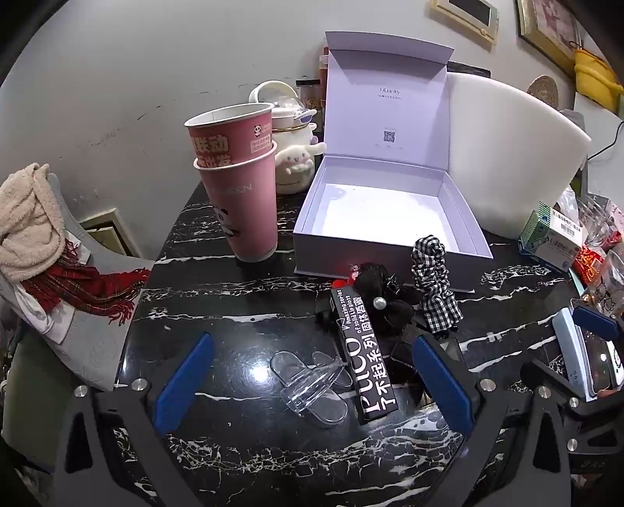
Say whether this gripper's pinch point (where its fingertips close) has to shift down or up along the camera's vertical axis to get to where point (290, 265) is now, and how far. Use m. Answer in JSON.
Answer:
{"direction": "up", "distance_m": 0.033}

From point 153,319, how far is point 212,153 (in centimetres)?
19.8

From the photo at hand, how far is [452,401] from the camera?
0.065 m

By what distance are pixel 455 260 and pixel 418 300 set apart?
5.8 cm

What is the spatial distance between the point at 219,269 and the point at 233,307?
6.5 cm

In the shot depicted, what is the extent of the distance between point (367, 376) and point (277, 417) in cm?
8.1

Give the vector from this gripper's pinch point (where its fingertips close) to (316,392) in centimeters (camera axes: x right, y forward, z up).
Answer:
(0.4, 3.6, -6.5)

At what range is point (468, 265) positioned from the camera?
0.219 m

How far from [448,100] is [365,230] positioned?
301 mm

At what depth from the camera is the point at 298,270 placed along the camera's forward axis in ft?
0.903

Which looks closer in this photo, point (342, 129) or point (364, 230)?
point (364, 230)

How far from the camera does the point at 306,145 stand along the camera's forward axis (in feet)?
1.087

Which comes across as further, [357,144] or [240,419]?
[357,144]

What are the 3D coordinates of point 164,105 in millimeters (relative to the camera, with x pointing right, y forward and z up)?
(-392, 444, 423)

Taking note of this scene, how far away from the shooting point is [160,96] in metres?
0.423

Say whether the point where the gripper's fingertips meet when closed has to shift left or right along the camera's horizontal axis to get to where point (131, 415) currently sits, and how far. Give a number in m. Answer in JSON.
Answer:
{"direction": "left", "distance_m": 0.054}

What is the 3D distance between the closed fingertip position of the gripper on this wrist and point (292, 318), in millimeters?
109

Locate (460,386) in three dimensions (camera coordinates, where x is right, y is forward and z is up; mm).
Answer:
(53, 64, -43)

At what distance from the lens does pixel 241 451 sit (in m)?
0.144

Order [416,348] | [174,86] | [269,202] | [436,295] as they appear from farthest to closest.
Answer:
[174,86] → [269,202] → [436,295] → [416,348]

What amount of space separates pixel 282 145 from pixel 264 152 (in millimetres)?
144

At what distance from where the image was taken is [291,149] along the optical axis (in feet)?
1.062

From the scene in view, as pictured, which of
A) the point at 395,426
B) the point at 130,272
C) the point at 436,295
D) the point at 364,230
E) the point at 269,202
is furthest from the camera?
the point at 130,272

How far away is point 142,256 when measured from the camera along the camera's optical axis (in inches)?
31.27

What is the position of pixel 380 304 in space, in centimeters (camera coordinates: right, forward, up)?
(5.8, 19.5, -3.4)

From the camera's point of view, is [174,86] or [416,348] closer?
[416,348]

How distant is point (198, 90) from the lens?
43.8 centimetres
